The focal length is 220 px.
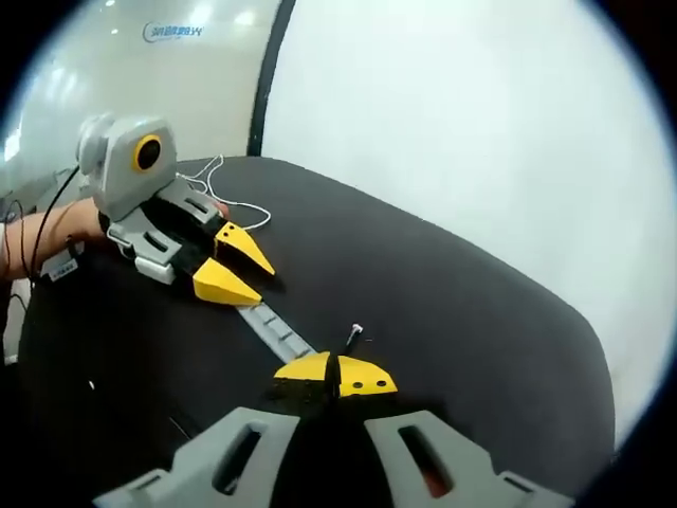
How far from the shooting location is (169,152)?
129 mm

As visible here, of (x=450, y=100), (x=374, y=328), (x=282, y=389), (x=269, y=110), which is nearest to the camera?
(x=282, y=389)

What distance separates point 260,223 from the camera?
27.1 centimetres

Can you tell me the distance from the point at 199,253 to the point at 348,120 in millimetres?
559

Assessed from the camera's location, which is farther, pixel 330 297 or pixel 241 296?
pixel 330 297

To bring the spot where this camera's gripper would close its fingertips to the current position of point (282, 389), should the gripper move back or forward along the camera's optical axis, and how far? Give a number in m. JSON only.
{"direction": "back", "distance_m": 0.057}

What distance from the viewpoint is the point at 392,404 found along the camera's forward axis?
2.47 inches

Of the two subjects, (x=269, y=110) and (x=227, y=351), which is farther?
(x=269, y=110)

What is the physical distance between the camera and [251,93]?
708mm

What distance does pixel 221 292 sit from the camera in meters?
0.129

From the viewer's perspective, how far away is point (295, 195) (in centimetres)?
41.0

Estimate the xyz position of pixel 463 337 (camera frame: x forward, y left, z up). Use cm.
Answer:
(16.4, -11.2, -7.3)

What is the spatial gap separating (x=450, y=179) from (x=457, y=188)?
0.026 meters

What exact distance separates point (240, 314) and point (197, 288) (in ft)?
0.120

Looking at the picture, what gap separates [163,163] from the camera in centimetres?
12.8

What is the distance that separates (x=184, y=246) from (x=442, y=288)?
0.813 feet

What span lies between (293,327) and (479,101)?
50.9 centimetres

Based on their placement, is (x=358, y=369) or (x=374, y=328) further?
(x=374, y=328)

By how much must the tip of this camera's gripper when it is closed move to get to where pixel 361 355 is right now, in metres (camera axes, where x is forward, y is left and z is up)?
(0.009, -0.005, -0.011)

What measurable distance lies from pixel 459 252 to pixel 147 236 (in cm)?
40.3

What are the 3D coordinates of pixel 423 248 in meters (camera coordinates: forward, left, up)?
(0.314, -0.129, 0.009)

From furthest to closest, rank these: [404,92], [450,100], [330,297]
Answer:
[404,92] → [450,100] → [330,297]

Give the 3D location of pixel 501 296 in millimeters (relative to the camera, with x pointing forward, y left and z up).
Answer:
(234, -220, -57)

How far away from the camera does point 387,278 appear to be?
0.224 m

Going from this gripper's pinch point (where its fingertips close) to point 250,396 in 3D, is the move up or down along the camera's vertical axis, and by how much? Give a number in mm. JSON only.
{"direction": "down", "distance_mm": 21}

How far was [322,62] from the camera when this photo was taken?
522 mm

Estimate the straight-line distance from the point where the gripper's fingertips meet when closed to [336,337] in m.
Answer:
0.022
